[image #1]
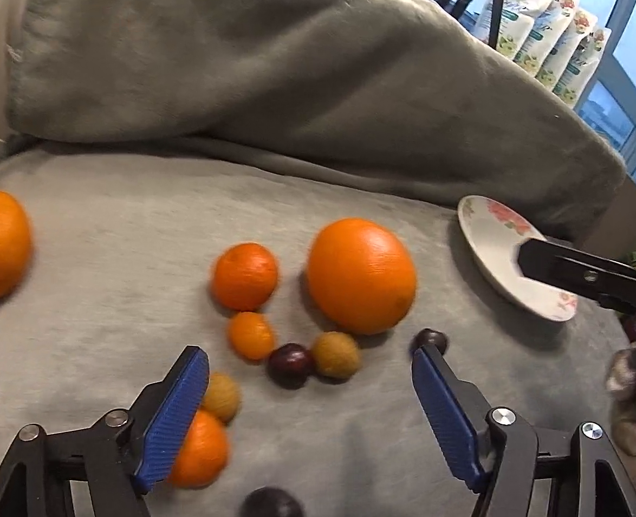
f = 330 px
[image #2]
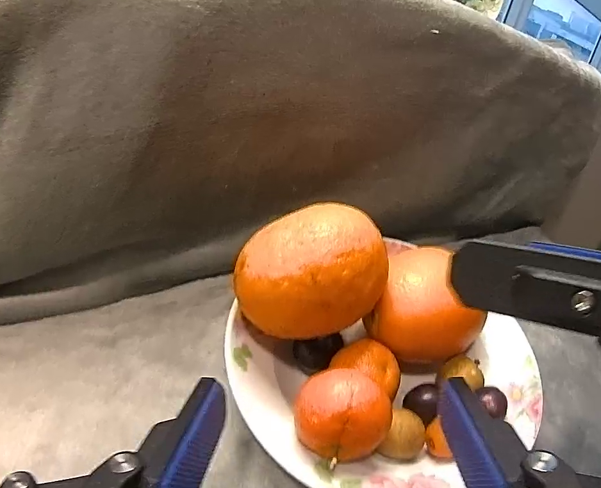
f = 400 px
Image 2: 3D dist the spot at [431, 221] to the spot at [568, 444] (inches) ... 8.0
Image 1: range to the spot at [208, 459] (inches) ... 4.4
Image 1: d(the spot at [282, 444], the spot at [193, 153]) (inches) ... 10.0
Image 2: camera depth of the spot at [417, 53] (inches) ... 8.1
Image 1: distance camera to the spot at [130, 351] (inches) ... 5.9
